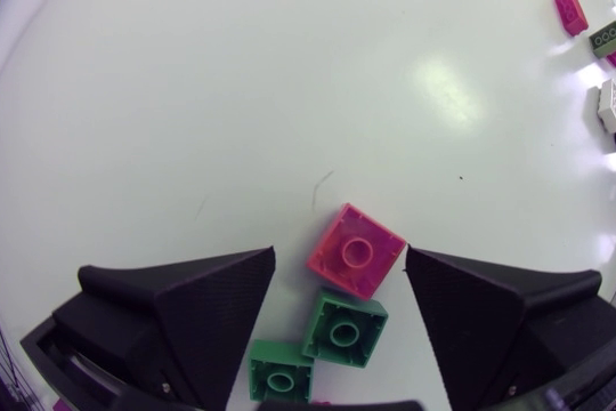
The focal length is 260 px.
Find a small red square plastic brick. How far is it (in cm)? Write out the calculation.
Location: (357, 246)
Endpoints: (335, 285), (376, 221)
Size in the image = sqrt((376 - 335)^2 + (285 - 221)^2) = 76 px
Real size: about 3.2 cm
Depth = focal length * real size / size in the image = 260 * 3.2 / 76 = 10.9 cm
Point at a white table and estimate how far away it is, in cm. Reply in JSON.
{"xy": [213, 114], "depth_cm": 12.7}
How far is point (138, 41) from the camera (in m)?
0.125
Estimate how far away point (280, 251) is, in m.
0.125
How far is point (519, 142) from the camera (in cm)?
14.4
